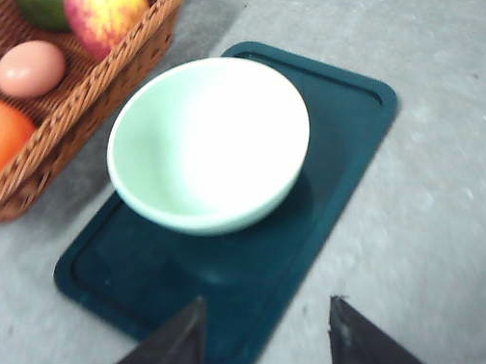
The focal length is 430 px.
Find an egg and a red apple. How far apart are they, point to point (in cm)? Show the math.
Egg: pixel (31, 68), depth ≈ 36.6 cm
Red apple: pixel (104, 7), depth ≈ 34.5 cm
Gap in the image plane ≈ 8.1 cm
Depth gap = 36.6 - 34.5 = 2.1 cm
Distance = √(gap in the image plane² + depth gap²) = √(8.1² + 2.1²) = 8.4 cm
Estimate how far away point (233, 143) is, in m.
0.337
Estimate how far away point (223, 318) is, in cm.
28.8
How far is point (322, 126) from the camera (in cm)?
35.1
